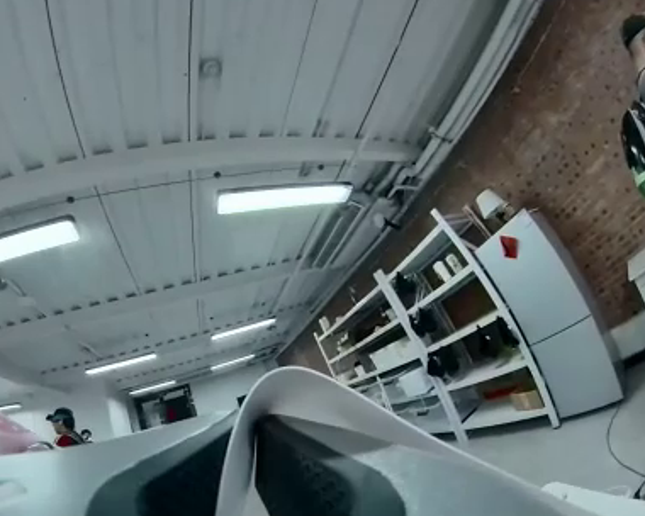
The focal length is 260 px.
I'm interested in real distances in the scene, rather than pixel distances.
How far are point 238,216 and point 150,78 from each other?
1444 mm

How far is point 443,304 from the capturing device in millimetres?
2873

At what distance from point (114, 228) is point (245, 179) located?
120.0 centimetres

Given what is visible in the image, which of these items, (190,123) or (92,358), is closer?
(190,123)

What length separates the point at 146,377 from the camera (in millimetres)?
3613

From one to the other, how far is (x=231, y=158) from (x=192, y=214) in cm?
74.3

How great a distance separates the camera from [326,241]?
126.32 inches

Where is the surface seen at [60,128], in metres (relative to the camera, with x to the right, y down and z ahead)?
(-1.457, -0.840, 0.932)

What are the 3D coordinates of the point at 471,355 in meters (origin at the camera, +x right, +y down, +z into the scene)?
(1.643, 0.996, 2.582)

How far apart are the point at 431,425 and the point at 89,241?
12.399 feet

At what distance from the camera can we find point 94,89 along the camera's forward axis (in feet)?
3.062

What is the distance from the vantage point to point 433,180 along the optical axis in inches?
109.58

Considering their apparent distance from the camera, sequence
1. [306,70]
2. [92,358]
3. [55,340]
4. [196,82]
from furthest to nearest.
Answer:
1. [92,358]
2. [55,340]
3. [306,70]
4. [196,82]

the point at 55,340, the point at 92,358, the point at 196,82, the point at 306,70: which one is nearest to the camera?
the point at 196,82

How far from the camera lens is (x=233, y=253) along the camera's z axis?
9.224 ft

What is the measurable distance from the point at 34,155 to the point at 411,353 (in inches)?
141.81

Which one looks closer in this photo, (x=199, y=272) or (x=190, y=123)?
(x=190, y=123)

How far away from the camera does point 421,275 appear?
9.881 ft

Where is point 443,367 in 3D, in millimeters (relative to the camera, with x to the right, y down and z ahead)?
(1207, 1012, 2324)

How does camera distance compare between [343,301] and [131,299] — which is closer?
[131,299]

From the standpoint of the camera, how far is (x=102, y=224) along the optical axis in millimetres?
1582

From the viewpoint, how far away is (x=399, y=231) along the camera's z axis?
326.3 cm

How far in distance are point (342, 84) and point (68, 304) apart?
3.456 meters
